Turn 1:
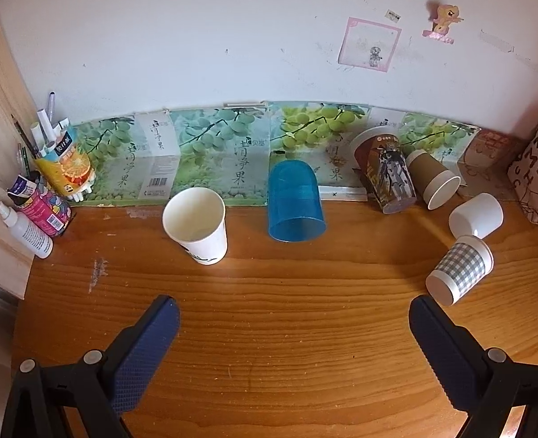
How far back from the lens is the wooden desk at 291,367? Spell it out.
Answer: two hundred eighty-four millimetres
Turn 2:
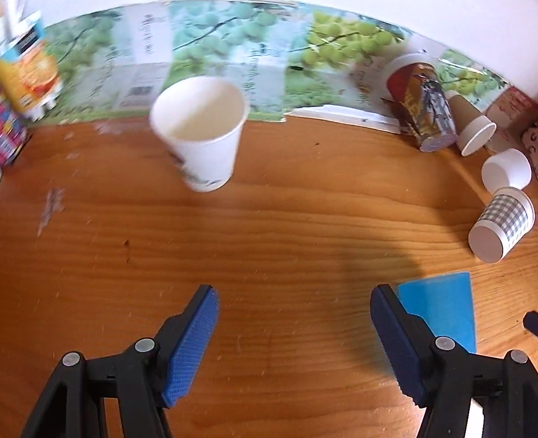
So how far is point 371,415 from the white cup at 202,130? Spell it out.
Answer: two hundred eighty-eight millimetres
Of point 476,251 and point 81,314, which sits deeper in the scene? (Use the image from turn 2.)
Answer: point 476,251
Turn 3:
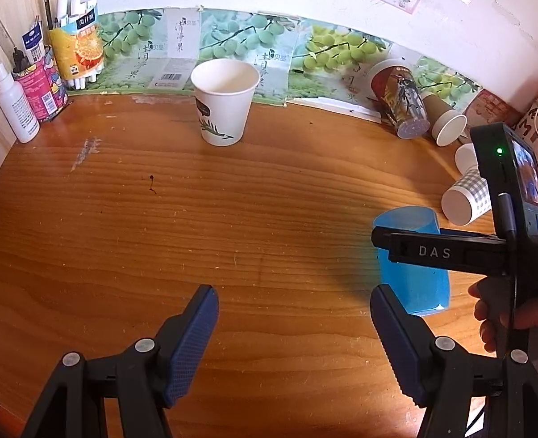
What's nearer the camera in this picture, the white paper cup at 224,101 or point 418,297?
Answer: point 418,297
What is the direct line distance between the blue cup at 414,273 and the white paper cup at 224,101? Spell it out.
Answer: two hundred thirty-nine millimetres
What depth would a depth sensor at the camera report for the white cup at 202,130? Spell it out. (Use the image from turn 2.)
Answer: two hundred fourteen millimetres
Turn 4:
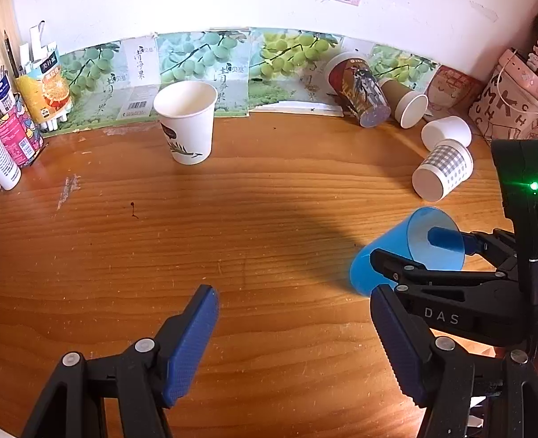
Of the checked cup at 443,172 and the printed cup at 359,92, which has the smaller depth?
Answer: the checked cup
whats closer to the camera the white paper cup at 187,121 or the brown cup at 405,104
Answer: the white paper cup
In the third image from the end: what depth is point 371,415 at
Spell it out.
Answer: one hundred eighty-seven millimetres
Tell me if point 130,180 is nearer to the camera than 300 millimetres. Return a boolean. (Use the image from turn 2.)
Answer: true
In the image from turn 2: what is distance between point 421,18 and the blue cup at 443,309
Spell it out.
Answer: three hundred thirty-nine millimetres
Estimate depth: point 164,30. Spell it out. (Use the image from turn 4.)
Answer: three hundred thirty-five millimetres
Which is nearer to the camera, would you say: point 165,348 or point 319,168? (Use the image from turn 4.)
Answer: point 165,348
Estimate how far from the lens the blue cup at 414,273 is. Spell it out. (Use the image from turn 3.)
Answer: two hundred fifteen millimetres
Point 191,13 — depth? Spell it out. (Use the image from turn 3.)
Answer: three hundred twenty-eight millimetres
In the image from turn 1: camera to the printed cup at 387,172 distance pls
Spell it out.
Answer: three hundred fifty-four millimetres
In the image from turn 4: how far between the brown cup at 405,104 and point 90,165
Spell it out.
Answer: four hundred eighty-five millimetres
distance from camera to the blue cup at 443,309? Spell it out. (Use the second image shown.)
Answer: one hundred eighty-seven millimetres
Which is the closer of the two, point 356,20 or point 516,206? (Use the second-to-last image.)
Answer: point 516,206
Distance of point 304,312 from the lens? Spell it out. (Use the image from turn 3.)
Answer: two hundred thirty-eight millimetres
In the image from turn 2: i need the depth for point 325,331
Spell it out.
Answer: two hundred sixteen millimetres
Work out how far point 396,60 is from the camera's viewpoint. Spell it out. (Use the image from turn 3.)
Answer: three hundred fifty-one millimetres
